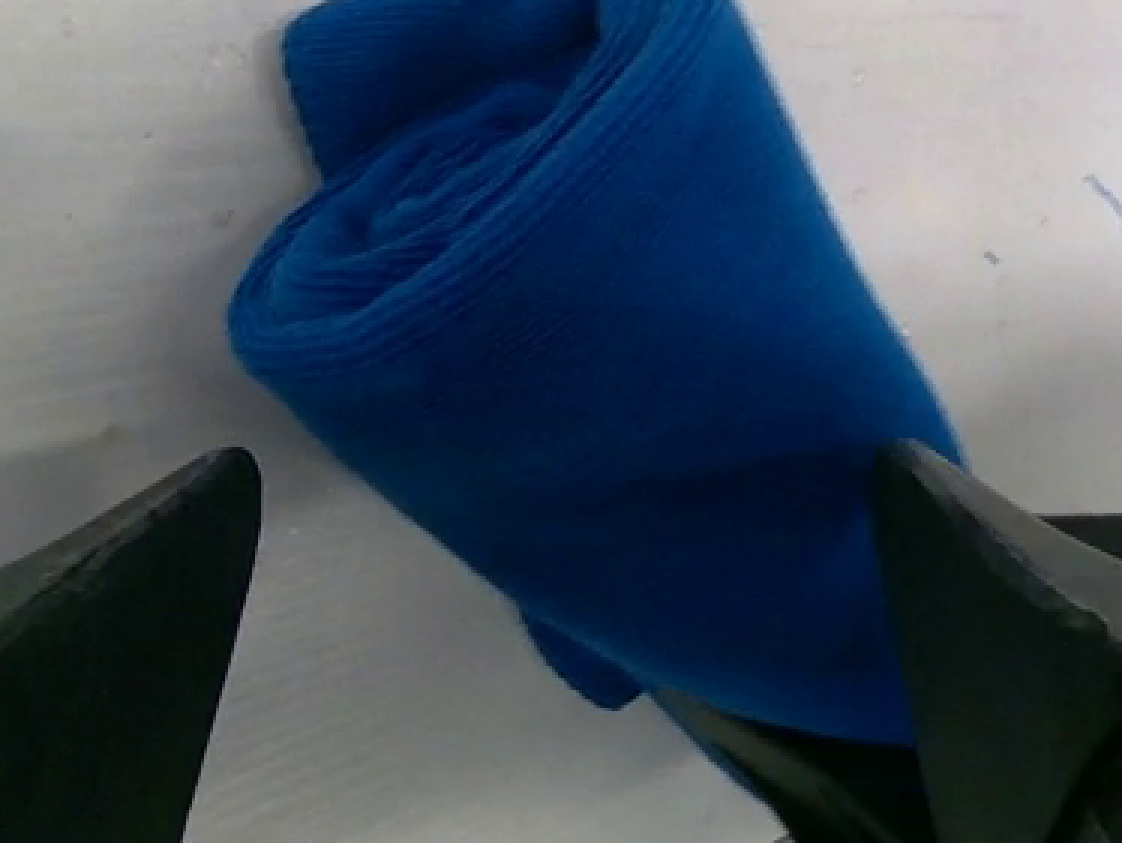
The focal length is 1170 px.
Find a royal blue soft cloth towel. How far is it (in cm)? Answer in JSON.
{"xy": [562, 304], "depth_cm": 13.1}
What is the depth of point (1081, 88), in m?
0.282
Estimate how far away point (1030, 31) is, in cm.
26.8
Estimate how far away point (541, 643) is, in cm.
20.8
